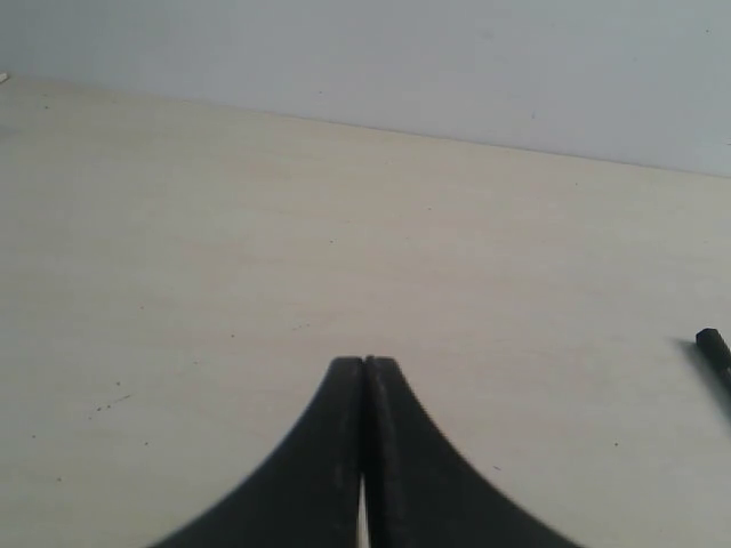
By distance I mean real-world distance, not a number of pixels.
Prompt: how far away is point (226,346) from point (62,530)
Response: Taking depth into account, point (62,530) and point (226,346) are 5.0 inches apart.

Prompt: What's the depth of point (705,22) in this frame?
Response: Point (705,22) appears at a camera distance of 23.5 inches.

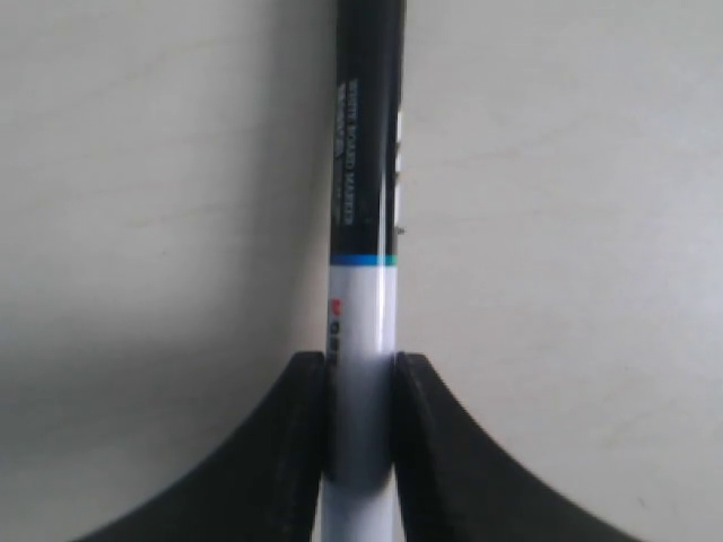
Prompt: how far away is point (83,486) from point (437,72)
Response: Taking depth into account, point (437,72) and point (83,486) are 5.1 inches apart.

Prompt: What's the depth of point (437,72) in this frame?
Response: Point (437,72) appears at a camera distance of 5.3 inches.

